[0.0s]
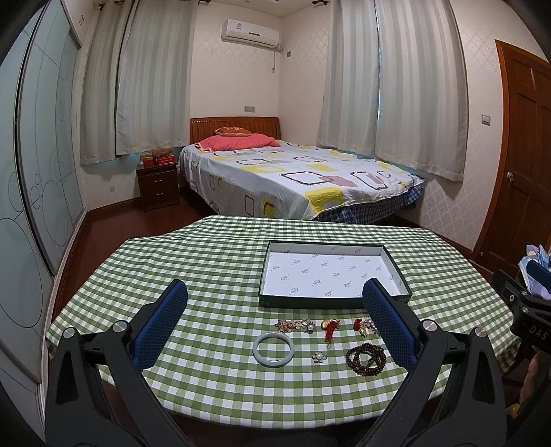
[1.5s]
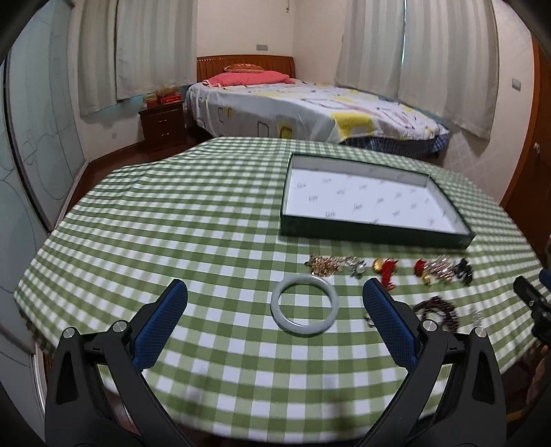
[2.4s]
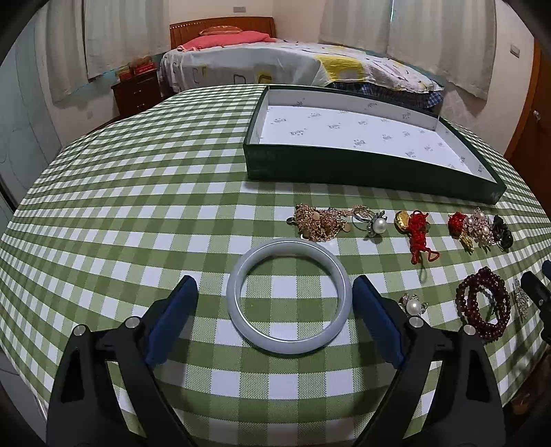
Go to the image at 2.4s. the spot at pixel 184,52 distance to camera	1223 mm
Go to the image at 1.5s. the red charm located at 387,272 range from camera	225 mm
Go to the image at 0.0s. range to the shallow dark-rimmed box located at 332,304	392 mm
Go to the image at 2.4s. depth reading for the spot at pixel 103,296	106 mm
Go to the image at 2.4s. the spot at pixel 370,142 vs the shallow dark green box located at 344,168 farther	The spot at pixel 370,142
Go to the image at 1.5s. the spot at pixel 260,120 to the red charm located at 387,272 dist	925 mm
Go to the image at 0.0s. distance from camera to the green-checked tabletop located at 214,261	539 mm
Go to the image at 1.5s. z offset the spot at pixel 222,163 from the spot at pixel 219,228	165 mm
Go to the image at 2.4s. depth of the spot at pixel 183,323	89 mm
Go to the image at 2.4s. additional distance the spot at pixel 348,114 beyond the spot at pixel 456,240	159 mm
